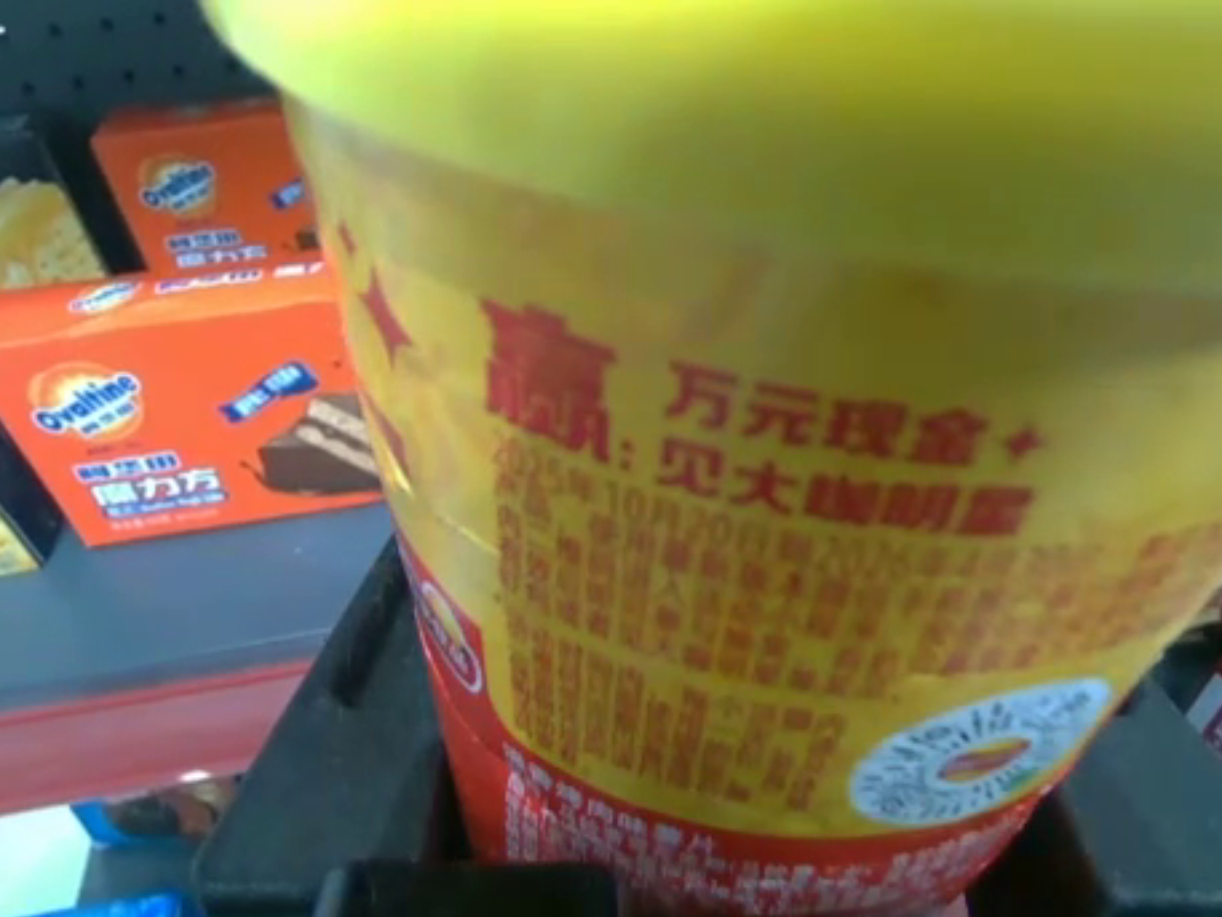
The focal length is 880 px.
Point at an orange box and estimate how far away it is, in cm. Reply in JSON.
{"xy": [164, 383], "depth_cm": 31.2}
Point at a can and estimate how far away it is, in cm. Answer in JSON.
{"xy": [889, 308], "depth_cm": 3.7}
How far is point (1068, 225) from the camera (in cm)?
3.4
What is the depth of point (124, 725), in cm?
31.7
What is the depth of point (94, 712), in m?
0.313
